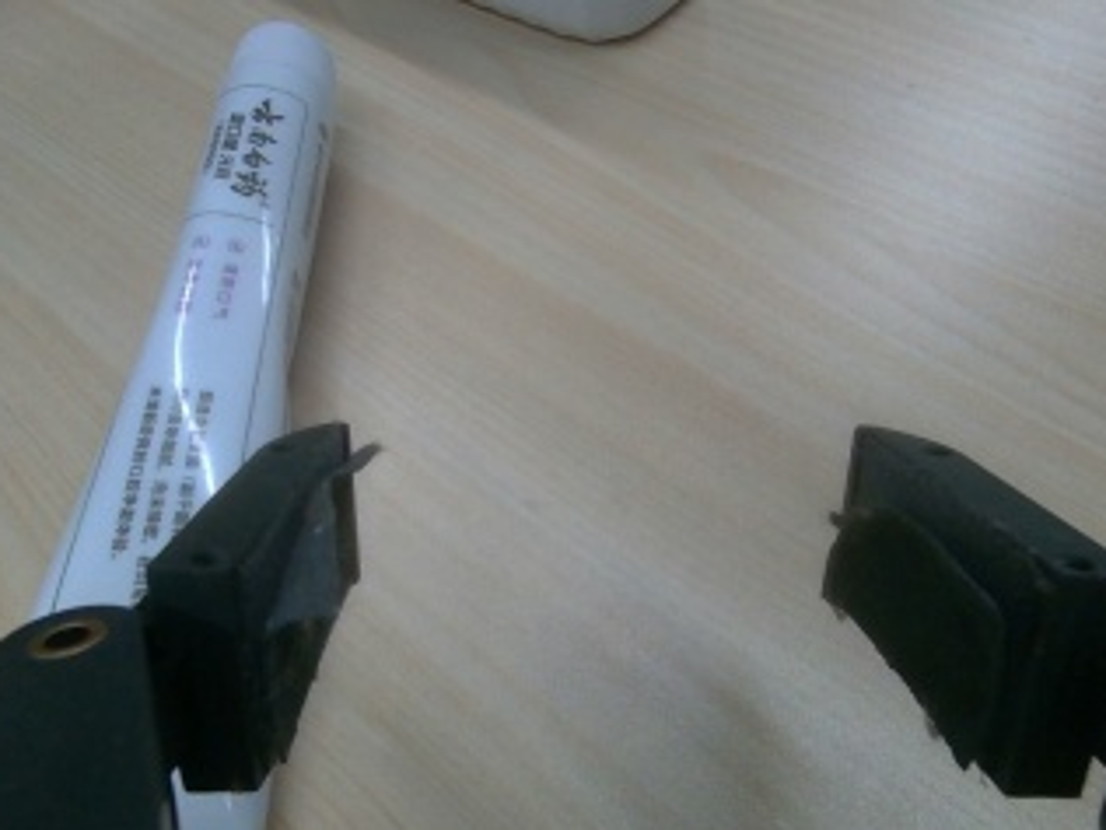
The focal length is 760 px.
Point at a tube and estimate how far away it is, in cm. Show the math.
Location: (201, 411)
Edge pixels: (154, 316), (286, 363)
Size in pixels = sqrt((286 - 154)^2 + (363 - 316)^2) = 140 px
Actual size ≈ 2.7 cm
Distance = focal length * actual size / size in pixels = 760 * 2.7 / 140 = 14.7 cm
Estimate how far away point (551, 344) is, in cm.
17.6
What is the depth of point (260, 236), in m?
0.160
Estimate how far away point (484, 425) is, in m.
0.164
